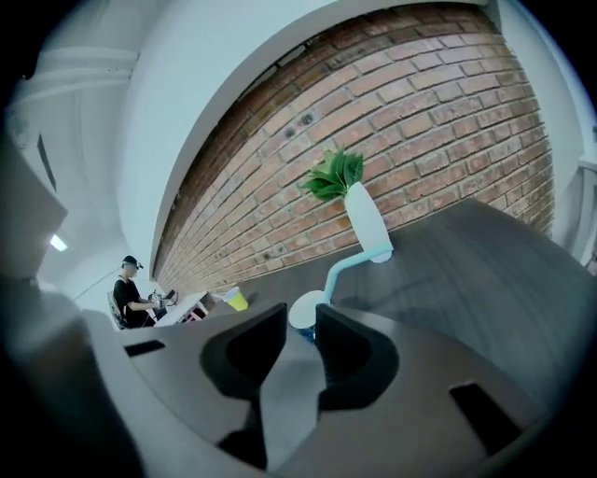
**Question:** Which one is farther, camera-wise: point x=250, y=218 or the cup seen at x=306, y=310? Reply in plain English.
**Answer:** It's point x=250, y=218.

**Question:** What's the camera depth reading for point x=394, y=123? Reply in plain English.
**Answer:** I'd say 29.6cm.

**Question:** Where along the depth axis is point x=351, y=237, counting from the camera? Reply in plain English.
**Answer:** I'd say 49.0cm.

